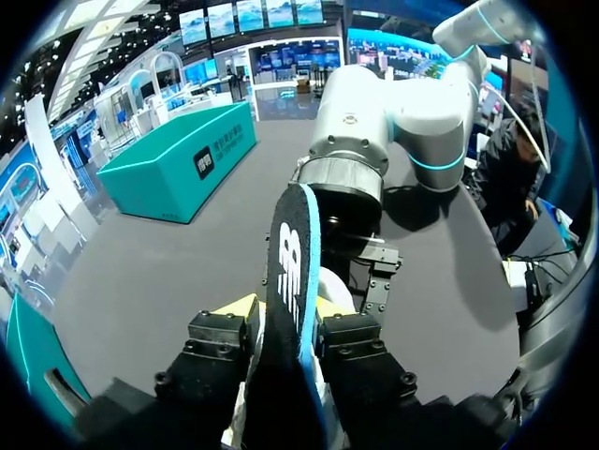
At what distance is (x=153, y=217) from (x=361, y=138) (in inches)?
16.51

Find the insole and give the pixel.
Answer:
[292,253]

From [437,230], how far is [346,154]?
236mm

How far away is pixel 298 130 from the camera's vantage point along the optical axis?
2.084 feet

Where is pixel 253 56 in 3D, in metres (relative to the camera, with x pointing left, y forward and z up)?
(1.184, 4.217, 4.951)

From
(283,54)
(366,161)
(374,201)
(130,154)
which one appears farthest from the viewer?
(283,54)

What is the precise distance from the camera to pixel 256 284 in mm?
247

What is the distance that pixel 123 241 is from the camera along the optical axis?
0.324 m

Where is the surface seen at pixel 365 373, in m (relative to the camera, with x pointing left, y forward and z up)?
(-0.026, 0.054, -0.055)

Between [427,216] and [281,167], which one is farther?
[281,167]

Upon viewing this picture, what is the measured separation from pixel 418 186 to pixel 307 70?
5876 mm

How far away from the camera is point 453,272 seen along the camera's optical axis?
21.9 centimetres

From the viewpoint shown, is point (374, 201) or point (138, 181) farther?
point (138, 181)

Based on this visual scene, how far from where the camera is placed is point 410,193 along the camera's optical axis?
35.1 centimetres

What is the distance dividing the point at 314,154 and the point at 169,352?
30.2 centimetres

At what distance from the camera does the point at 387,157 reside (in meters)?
0.185

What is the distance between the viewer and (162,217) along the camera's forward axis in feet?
1.146

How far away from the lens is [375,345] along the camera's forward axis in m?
0.068
